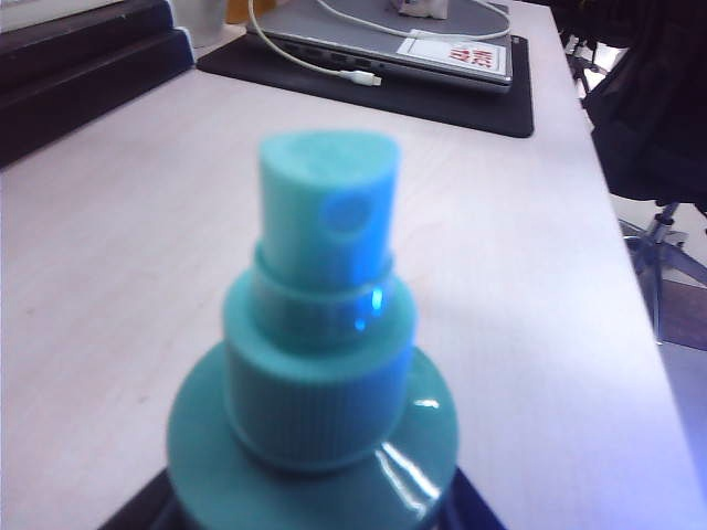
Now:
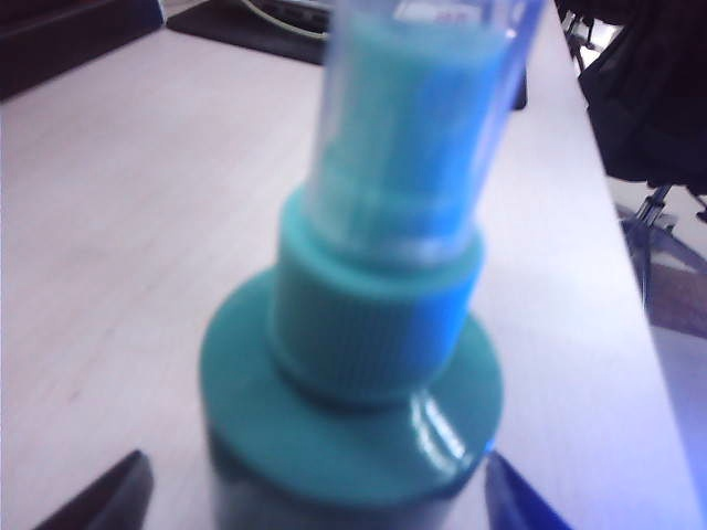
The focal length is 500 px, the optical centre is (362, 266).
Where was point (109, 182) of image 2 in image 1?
[157, 213]
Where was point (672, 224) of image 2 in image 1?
[682, 241]
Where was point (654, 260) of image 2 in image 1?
[665, 276]
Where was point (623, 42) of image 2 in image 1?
[626, 66]
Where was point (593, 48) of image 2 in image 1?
[597, 70]
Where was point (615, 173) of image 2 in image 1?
[622, 192]
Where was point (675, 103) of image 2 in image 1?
[679, 123]
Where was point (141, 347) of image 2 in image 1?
[197, 358]
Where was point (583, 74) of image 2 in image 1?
[588, 97]
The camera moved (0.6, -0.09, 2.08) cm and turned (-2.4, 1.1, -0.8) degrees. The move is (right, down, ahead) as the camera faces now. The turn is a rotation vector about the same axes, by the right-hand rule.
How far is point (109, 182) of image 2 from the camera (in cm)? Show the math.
Same point in image 1: (157, 213)
Lens distortion: small
Corrected for the turn = (157, 213) rotated by (2.4, -1.1, 0.8) degrees = (145, 188)
Shift in x = 145 - 109 = 36 px
Pixels from centre = 145 - 362 = -217 px
Depth = (focal length × move right - pixels from centre × move ahead) / shift = (500 × 0.6 - (-217) × 2.08) / 36 = (300 - (-451.36)) / 36 = 751.36 / 36 = 20.9 cm
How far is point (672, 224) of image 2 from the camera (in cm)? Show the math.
Same point in image 1: (682, 241)
Lens distortion: small
Corrected for the turn = (682, 241) rotated by (2.4, -1.1, 0.8) degrees = (670, 225)
Shift in x = 670 - 672 = -2 px, too small to triangulate
Depth by eye ≈ 141.4 cm
